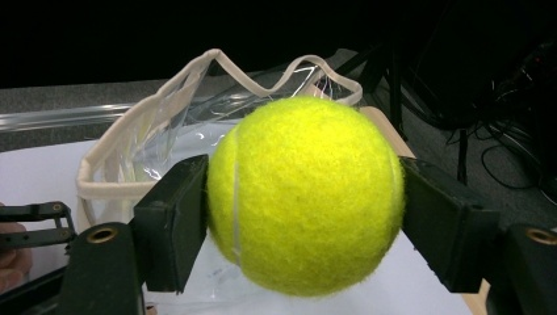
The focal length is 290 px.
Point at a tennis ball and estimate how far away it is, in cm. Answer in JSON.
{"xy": [306, 185], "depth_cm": 7.1}
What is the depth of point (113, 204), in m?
0.169
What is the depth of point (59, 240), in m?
0.219
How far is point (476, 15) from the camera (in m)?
1.147
